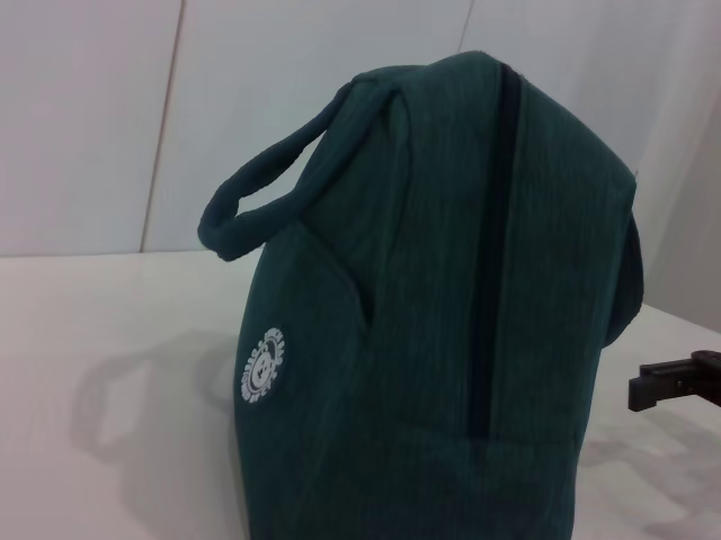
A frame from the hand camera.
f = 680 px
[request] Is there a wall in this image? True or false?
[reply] true
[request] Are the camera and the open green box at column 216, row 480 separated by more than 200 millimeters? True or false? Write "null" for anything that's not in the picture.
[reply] null
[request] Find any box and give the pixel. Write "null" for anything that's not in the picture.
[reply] null
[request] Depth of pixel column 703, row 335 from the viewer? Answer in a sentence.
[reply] The estimated depth of pixel column 703, row 335 from the camera is 815 millimeters.
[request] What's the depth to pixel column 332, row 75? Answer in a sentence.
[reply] The camera is separated from pixel column 332, row 75 by 647 millimeters.
